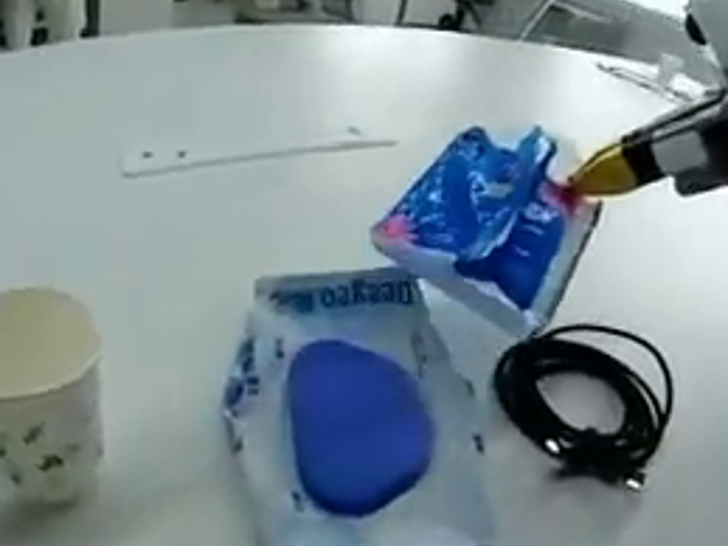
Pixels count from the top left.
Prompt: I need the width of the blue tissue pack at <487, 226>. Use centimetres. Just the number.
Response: 10.2

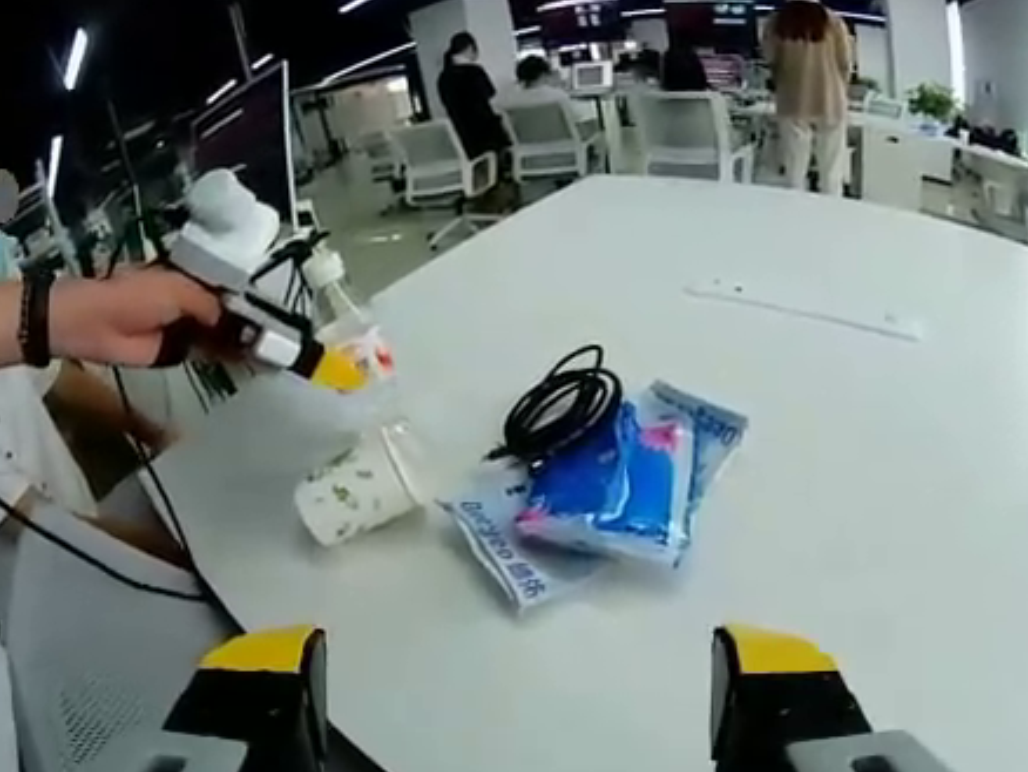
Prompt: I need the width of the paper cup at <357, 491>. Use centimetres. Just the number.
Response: 5.4

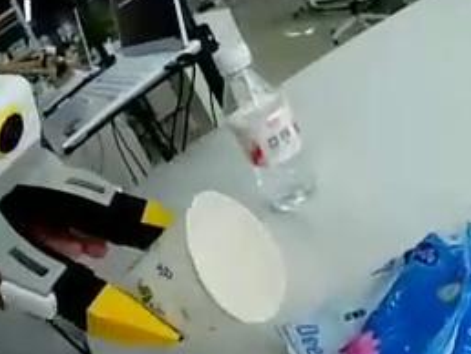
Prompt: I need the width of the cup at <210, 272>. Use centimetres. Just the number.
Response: 6.3

